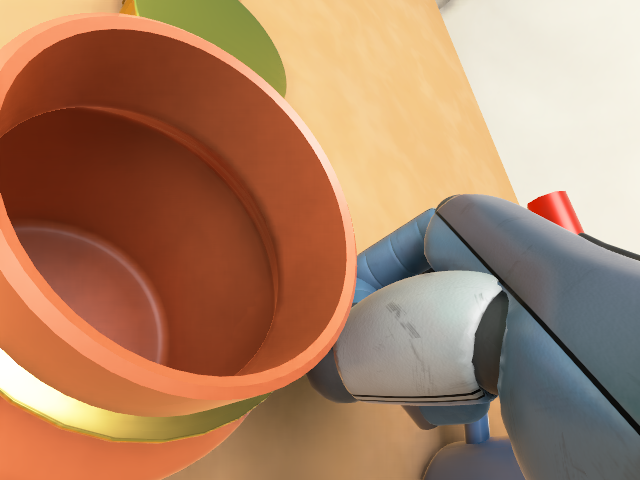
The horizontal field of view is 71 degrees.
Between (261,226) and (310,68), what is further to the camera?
(310,68)

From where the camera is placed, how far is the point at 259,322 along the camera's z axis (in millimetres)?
103

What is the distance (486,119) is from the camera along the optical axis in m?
0.969

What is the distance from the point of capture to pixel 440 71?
44.4cm

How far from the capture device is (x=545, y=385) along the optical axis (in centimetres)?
6.2

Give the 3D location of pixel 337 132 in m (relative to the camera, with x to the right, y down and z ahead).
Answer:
(0.010, -0.063, 0.262)

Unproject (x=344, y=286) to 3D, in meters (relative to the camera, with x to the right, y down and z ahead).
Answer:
(0.004, 0.007, 0.071)

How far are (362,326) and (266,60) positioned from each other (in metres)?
0.166

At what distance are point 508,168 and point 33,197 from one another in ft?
3.107

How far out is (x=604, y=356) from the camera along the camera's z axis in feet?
0.189

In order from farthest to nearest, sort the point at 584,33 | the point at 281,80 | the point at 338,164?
the point at 584,33, the point at 338,164, the point at 281,80

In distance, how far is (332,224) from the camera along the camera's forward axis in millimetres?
80

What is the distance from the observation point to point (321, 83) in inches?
10.68

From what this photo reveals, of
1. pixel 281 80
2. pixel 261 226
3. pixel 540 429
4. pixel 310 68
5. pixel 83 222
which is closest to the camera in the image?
pixel 540 429

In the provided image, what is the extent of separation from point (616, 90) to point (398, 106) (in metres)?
0.682

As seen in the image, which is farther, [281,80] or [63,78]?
[281,80]

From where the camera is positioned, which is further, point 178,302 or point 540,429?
point 178,302

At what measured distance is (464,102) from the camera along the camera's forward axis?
459 mm

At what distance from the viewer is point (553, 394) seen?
60mm

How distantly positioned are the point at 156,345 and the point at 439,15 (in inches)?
20.76

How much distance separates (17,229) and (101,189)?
0.092 feet

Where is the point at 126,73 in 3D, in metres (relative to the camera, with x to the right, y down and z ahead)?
(-0.030, -0.026, 0.070)

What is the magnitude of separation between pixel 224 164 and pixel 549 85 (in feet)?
3.166
